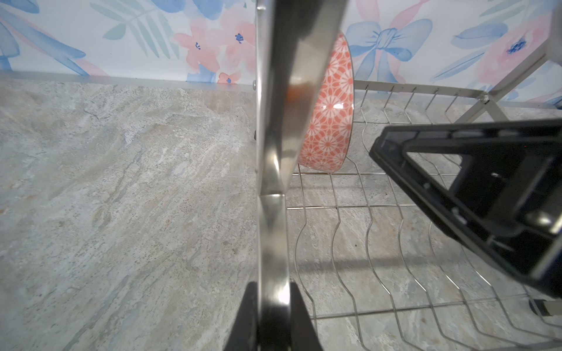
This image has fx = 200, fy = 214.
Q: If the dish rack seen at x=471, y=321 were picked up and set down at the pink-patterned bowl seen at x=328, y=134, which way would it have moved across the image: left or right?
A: left
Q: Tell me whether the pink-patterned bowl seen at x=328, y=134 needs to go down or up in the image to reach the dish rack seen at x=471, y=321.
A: down
